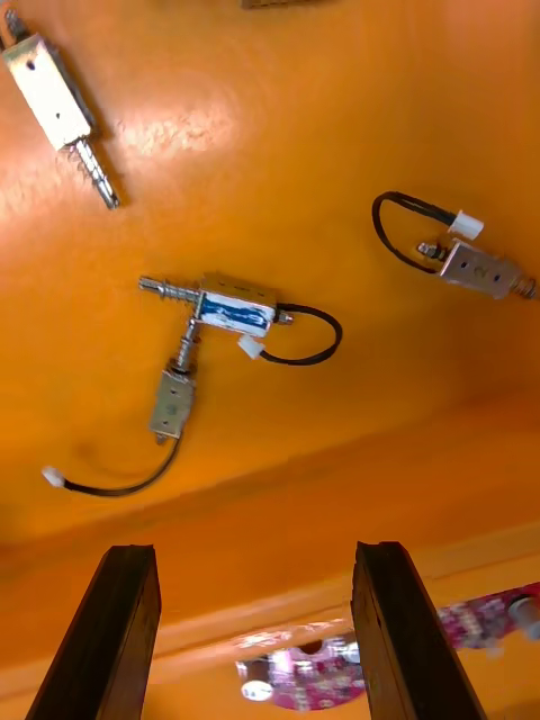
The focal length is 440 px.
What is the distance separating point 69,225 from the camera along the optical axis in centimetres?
16.7

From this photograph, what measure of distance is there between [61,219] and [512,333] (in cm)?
19.3

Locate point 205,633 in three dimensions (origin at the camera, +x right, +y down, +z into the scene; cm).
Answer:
(-2.1, 11.0, 16.9)

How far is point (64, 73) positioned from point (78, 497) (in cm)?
18.4

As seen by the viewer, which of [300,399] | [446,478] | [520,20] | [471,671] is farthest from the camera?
[471,671]

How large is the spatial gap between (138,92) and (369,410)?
159mm

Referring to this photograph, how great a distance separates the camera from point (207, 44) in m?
0.14

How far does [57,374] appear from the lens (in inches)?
7.54

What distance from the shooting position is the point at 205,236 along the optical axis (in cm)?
17.1

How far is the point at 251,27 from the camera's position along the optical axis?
14.4 centimetres

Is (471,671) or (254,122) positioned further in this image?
(471,671)

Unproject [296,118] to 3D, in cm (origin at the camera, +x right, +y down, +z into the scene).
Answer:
(1.3, -8.1, 15.5)

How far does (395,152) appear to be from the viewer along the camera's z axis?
16.1cm

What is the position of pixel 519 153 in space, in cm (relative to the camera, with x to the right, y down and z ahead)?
(9.6, -7.3, 16.2)

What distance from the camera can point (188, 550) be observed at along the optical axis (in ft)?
0.64

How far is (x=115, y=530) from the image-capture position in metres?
0.22

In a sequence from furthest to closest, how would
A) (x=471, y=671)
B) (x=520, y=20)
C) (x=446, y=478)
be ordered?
(x=471, y=671) → (x=446, y=478) → (x=520, y=20)

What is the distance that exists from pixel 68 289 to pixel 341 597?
6.25 inches

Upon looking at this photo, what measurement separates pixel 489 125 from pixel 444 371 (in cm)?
10.0

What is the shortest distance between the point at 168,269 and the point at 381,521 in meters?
0.13

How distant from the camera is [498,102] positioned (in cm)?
15.5

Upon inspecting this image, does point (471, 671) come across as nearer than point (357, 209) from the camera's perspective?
No

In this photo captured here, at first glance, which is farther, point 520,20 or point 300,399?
point 300,399
